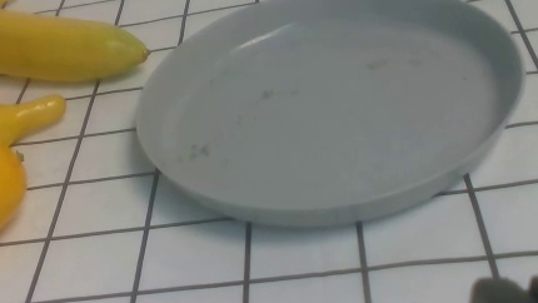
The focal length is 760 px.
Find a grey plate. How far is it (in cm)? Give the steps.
Location: (328, 105)
Endpoints: (136, 134), (521, 79)
Apparent span = √((521 − 136)² + (134 − 79)²) = 389 px
Real span ≈ 18.4 cm
Depth = focal length × real span / apparent span = 760 × 18.4 / 389 = 35.9 cm
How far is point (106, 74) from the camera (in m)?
0.450
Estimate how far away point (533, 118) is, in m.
0.354
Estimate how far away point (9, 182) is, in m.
0.353
